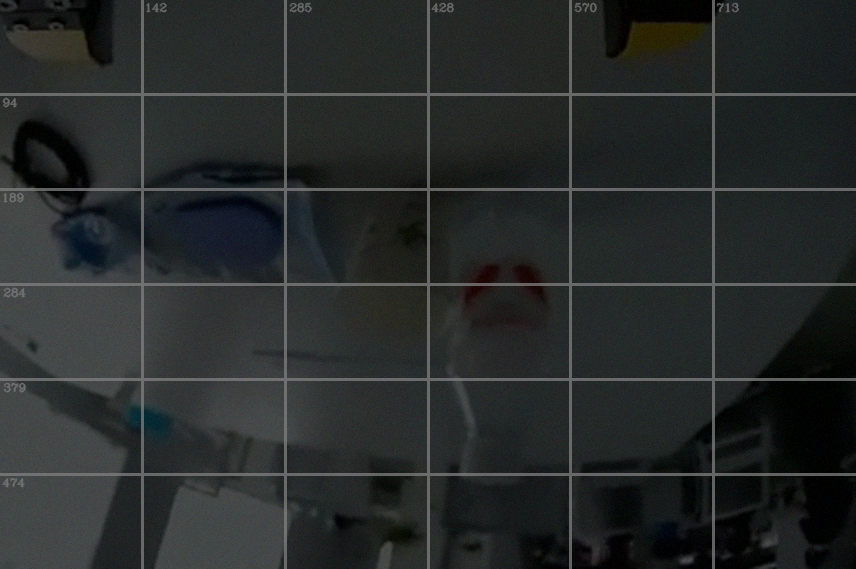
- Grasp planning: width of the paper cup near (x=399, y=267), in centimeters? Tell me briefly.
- Looks like 5.9 cm.
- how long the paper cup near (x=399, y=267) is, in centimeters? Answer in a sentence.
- It measures roughly 9.8 cm.
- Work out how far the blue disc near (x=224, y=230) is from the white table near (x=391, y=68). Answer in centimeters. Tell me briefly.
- Roughly 20.2 cm.
